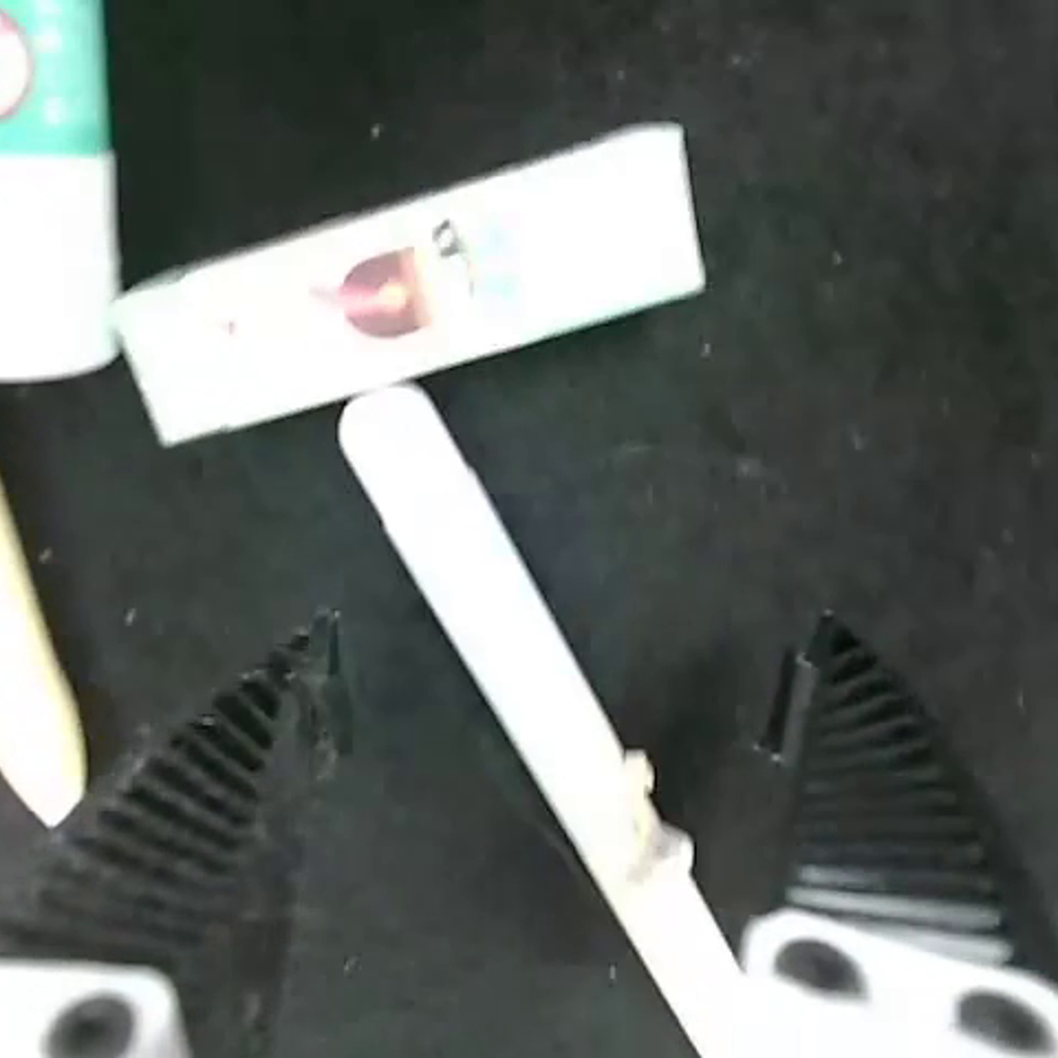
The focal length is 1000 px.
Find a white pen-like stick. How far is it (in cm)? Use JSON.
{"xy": [441, 523], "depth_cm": 12.2}
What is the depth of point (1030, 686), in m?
0.149
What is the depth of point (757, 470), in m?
0.133
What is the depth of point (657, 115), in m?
0.116
